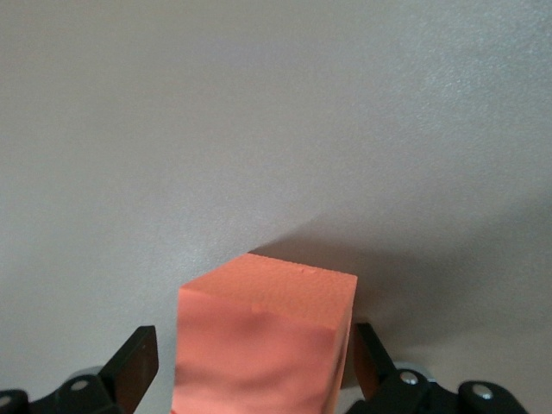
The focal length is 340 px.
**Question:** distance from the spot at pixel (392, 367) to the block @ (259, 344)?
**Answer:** roughly 4.6cm

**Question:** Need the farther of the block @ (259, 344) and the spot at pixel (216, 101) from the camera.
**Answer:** the spot at pixel (216, 101)

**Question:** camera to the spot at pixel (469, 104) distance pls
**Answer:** roughly 13.7cm

